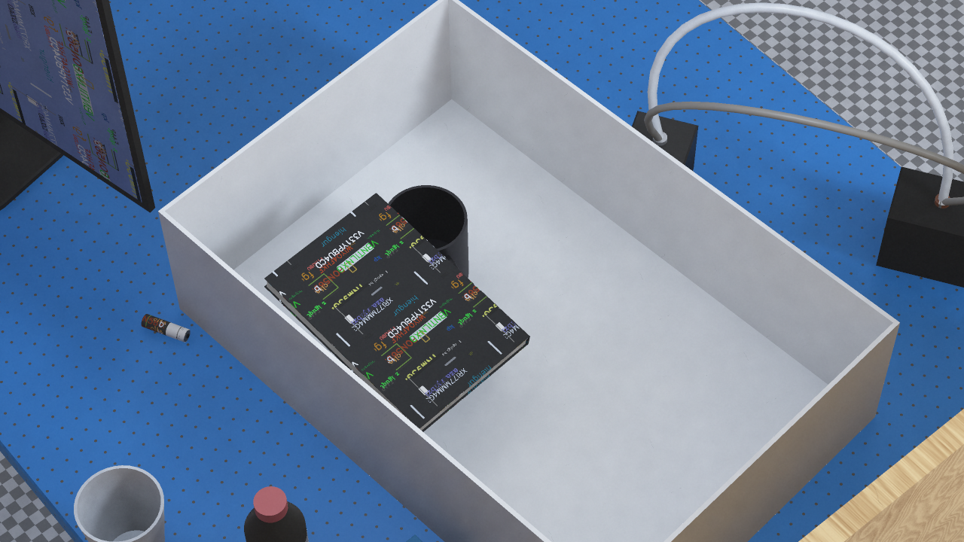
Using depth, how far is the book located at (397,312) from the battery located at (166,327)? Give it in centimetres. 27
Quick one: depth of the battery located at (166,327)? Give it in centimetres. 221
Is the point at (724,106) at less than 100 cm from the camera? Nope.
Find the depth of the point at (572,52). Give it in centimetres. 244
